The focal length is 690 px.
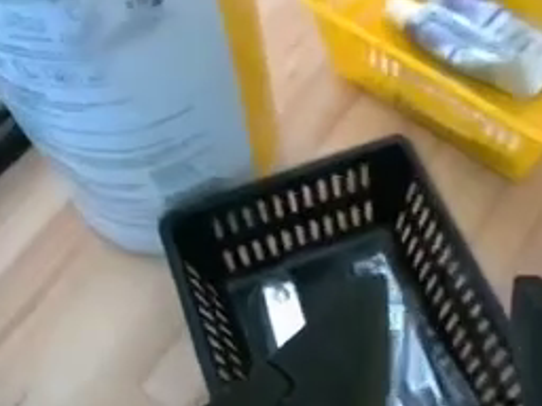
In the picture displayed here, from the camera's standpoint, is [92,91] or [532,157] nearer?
[92,91]

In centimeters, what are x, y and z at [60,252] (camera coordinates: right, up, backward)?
(-9.8, -2.4, -35.0)

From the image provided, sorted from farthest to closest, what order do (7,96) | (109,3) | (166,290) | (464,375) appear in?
(166,290)
(464,375)
(7,96)
(109,3)

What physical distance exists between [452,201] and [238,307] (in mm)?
117

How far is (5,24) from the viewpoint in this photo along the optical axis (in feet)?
0.705

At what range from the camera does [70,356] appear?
32.1 centimetres

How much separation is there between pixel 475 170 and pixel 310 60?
0.385 feet

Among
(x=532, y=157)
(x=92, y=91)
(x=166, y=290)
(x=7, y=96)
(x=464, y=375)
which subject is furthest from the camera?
(x=166, y=290)

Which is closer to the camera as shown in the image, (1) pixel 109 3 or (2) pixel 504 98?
(1) pixel 109 3

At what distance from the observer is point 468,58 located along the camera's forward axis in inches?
14.11

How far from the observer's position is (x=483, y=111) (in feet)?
0.978

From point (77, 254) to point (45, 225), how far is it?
25mm

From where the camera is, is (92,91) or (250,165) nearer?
(92,91)

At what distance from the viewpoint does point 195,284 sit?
28.6cm

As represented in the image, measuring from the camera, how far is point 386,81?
1.142 feet

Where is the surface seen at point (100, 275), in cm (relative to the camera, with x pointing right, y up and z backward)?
(-7.8, -3.4, -34.0)

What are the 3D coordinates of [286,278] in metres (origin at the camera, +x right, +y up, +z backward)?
(0.008, -0.033, -0.311)

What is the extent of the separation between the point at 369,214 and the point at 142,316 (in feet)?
0.373

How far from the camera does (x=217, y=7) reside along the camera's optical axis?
0.235 metres

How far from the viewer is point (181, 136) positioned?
0.267 meters

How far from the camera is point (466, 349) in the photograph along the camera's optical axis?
278 millimetres

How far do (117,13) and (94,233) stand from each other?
0.163 m

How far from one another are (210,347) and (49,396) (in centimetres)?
9.2
